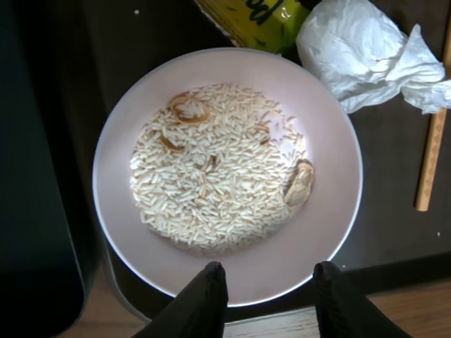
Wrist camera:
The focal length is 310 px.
### Suppose the picture is spun 180°: on which side of the white tissue located at (370, 64) does the rice located at (209, 186) land, left or right?
right

### Would pushing the rice located at (209, 186) to the left, as seen from the camera, move it toward the white tissue located at (370, 64)?
no

### Which word, left or right, makes 'the chopstick located at (422, 203) is not to the ___ of the gripper' true from the camera's view?
left

